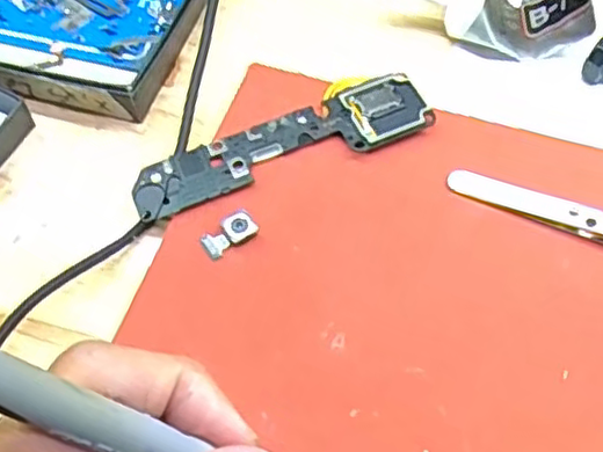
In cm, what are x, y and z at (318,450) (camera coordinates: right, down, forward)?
(0.5, 6.5, 21.8)

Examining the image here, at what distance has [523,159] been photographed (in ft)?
0.89

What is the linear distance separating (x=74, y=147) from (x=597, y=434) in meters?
0.21

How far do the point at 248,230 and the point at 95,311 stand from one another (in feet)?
0.19

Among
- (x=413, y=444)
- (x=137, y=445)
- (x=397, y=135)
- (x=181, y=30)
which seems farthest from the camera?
(x=181, y=30)

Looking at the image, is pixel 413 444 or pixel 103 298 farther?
pixel 103 298

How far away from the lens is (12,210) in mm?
279

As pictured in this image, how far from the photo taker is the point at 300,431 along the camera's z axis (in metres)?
0.22

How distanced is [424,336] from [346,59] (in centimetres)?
12.1

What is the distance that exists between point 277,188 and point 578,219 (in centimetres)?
10.2

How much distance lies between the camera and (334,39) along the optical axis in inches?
12.20

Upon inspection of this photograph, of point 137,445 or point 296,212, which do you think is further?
point 296,212

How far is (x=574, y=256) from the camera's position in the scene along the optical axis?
0.25 metres

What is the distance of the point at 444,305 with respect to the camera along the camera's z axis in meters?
0.24

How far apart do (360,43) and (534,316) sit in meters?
0.14

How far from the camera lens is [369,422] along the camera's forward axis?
22.3cm

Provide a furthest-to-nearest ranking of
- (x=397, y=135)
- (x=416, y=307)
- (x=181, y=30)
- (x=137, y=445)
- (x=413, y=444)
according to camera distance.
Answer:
(x=181, y=30) > (x=397, y=135) > (x=416, y=307) > (x=413, y=444) > (x=137, y=445)

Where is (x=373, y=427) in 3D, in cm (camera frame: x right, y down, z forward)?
(2.1, 5.9, 22.2)

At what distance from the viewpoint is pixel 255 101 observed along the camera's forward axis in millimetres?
288

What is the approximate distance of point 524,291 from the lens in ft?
0.79

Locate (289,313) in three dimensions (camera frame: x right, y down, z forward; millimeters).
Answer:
(-4, 28, 243)

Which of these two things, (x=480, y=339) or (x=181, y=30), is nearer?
(x=480, y=339)
